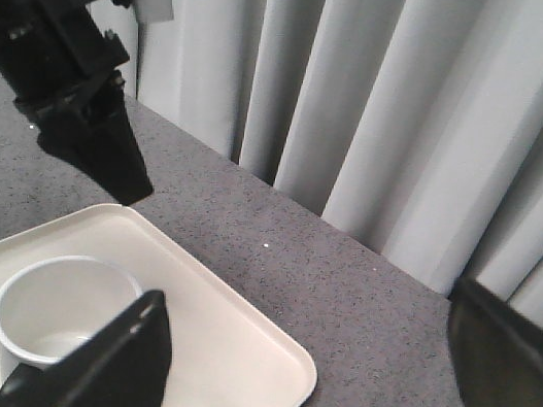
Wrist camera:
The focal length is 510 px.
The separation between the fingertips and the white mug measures 0.35 m.
